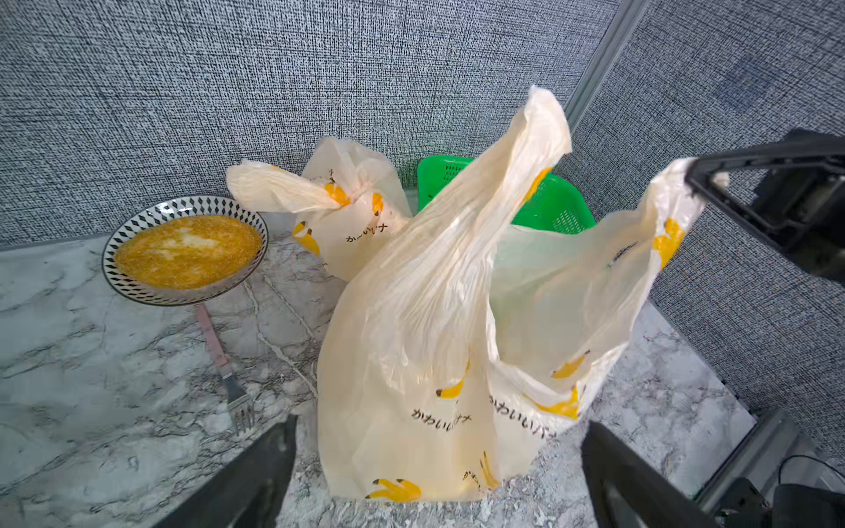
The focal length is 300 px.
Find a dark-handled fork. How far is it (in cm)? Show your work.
Position in the image: (242, 408)
Opposite edges: (207, 310), (248, 429)
Apparent size = √((248 − 207)² + (429 − 310)²) = 126 px
Real size ≈ 17.0 cm
Distance = focal length × real size / apparent size = 300 × 17.0 / 126 = 40.5 cm
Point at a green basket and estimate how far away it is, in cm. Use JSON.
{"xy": [556, 210], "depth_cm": 68.7}
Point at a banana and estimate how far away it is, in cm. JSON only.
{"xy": [406, 492], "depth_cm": 24.9}
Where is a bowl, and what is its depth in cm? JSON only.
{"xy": [186, 206], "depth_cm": 49.8}
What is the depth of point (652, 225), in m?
0.208
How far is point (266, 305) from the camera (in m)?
0.448
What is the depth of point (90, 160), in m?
0.435
